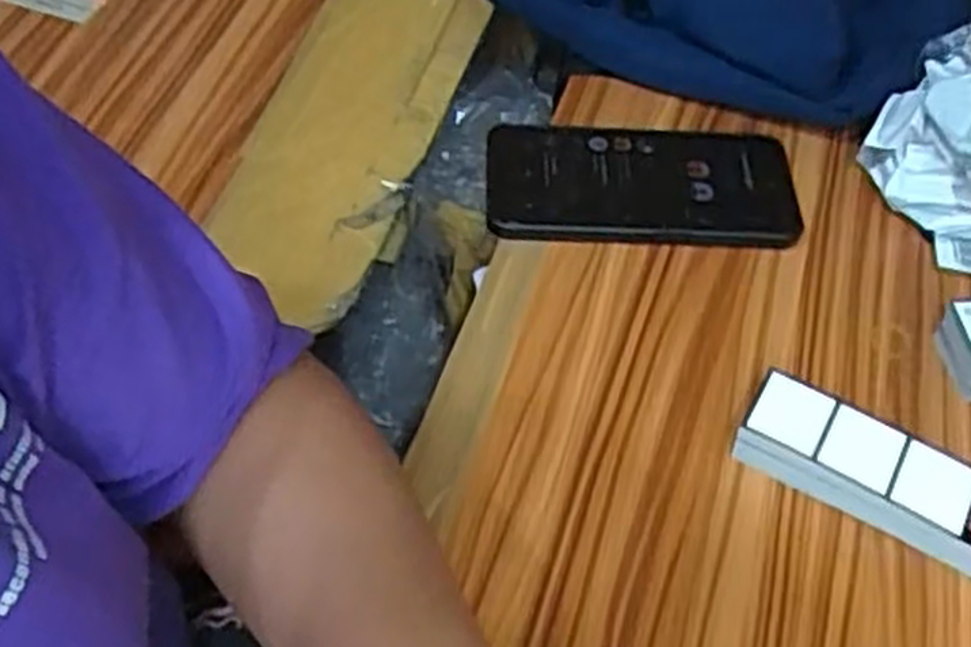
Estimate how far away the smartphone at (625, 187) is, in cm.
56.4
